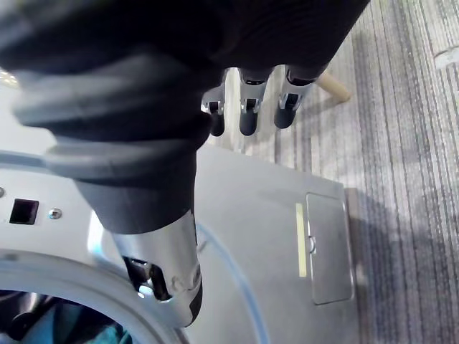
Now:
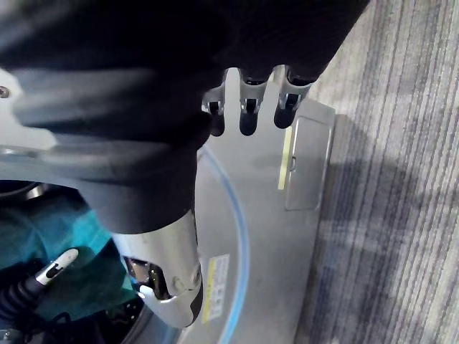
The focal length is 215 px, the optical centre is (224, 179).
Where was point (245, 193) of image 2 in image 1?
[261, 284]
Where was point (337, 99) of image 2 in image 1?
[342, 174]
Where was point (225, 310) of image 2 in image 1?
out of view
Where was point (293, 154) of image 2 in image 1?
[309, 234]
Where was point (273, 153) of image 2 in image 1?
[287, 234]
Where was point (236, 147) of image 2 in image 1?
[245, 230]
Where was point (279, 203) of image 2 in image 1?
[304, 295]
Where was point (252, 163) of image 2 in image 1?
[264, 246]
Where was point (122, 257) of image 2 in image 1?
on the gripper
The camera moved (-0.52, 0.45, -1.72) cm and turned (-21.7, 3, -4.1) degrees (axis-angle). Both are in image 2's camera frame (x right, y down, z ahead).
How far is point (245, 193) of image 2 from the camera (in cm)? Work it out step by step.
Match in image 1: (261, 284)
Lens distortion: small
With the camera's turn undone = (261, 284) rotated by (21.7, -3, 4.1) degrees = (242, 197)
Parallax in y = 197 − 193 = 4 px, too small to triangulate
Depth ≈ 29.5 cm
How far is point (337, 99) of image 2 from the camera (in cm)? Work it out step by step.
Match in image 1: (342, 174)
Lens distortion: small
With the camera's turn undone = (342, 174) rotated by (21.7, -3, 4.1) degrees = (339, 98)
Parallax in x = 339 − 337 = 2 px, too small to triangulate
Depth ≈ 36.2 cm
